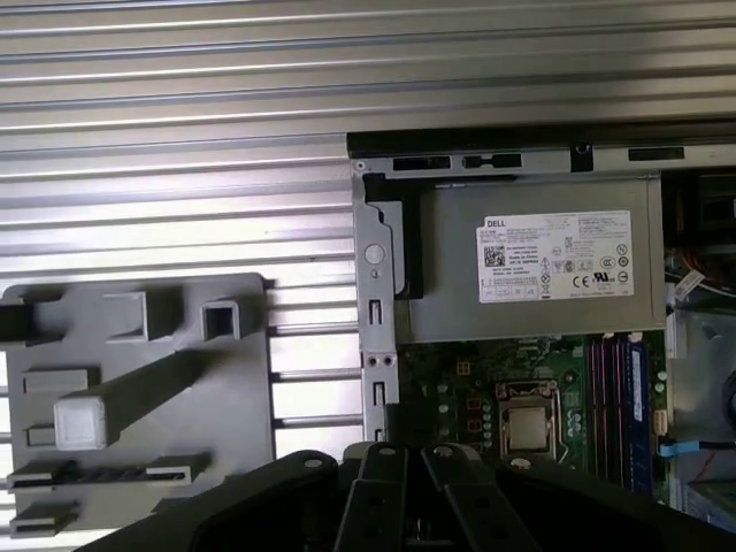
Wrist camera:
Query: What's the depth to the processor socket at pixel (x=524, y=424)? No need to be exact. Tell me briefly.
Result: Depth: 37 cm.
Query: Do you think the spot at pixel (x=564, y=277) or the spot at pixel (x=24, y=173) is closer to the camera? Answer in a sentence.
Result: The spot at pixel (x=564, y=277) is the nearer one.
Query: distance from the grey fixture plate at pixel (x=230, y=381) to the processor socket at pixel (x=524, y=424)? No need to be exact. Tell me briefly.
Result: About 24 cm apart.
Query: How far away does the grey fixture plate at pixel (x=230, y=381) sit from the point where this was shot? No need to be exact. Answer in a sentence.
Result: It's about 38 cm away.
